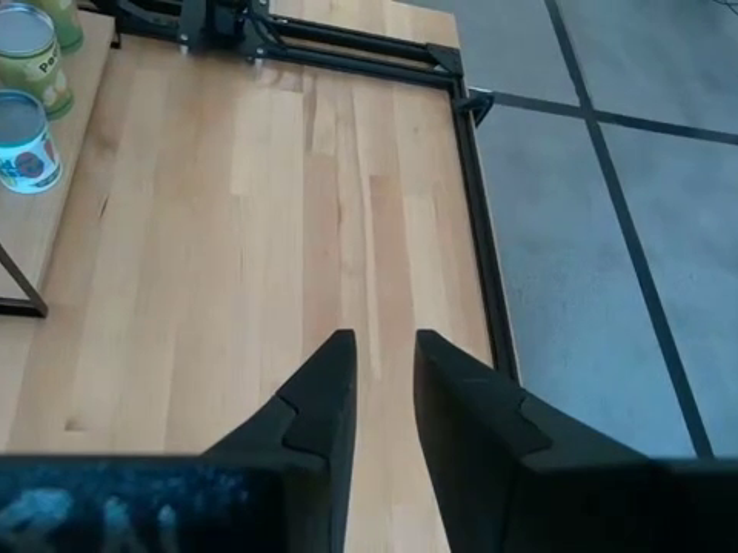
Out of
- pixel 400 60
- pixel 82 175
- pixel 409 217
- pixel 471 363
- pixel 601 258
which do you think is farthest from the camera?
pixel 601 258

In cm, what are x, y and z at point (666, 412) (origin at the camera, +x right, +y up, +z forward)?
(100.2, -46.0, 176.6)

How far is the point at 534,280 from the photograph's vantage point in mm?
1821

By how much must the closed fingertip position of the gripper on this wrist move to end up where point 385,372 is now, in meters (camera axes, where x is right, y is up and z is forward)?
(0.016, -0.094, 0.477)

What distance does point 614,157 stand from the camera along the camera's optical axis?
2248 millimetres

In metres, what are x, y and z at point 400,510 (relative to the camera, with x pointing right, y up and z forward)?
(0.032, -0.246, 0.529)

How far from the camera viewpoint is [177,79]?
67.1 centimetres

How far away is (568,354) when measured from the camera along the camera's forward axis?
1736 mm

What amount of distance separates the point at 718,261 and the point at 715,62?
1369mm

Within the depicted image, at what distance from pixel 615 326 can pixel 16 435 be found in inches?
73.21

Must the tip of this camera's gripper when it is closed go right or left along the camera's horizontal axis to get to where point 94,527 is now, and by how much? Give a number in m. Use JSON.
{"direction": "left", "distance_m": 0.021}

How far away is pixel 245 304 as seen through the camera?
22.33 inches

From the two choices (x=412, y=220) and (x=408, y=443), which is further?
(x=412, y=220)

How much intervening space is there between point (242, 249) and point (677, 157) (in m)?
2.434

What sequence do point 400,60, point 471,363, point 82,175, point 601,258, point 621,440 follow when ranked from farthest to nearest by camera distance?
point 601,258 → point 621,440 → point 400,60 → point 82,175 → point 471,363

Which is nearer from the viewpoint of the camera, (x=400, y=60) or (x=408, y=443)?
(x=408, y=443)

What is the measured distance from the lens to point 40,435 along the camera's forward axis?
44.9 centimetres

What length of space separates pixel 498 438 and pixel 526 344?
171.8 cm

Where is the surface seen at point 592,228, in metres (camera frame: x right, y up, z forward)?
(0.871, 0.190, 2.025)

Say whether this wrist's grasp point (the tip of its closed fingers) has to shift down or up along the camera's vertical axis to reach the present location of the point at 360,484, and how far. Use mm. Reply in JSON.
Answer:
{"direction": "down", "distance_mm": 201}

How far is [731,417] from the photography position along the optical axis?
6.051 feet

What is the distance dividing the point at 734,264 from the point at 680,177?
0.439 meters

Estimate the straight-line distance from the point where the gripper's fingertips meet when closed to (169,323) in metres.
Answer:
0.477

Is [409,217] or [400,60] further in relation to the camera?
[400,60]

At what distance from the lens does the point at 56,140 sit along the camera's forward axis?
529mm

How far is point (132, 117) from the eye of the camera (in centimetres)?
62.3

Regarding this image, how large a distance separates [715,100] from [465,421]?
10.764ft
